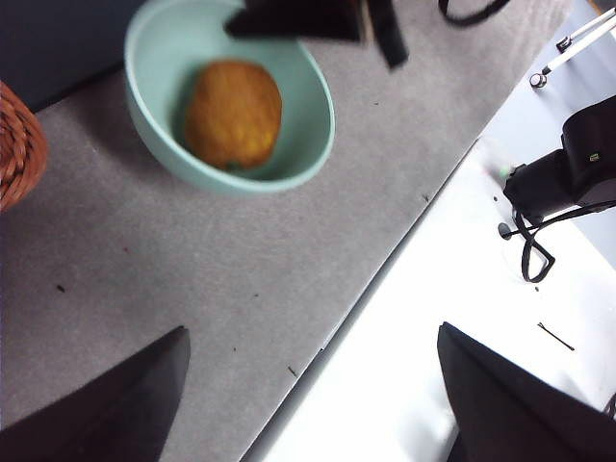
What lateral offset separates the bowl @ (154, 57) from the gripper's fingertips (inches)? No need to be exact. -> 4 inches left.
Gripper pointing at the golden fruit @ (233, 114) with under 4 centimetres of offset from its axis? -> No.
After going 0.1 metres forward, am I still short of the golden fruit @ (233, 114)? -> Yes.
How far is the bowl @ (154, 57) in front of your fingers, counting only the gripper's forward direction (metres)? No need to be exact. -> 0.18 metres.
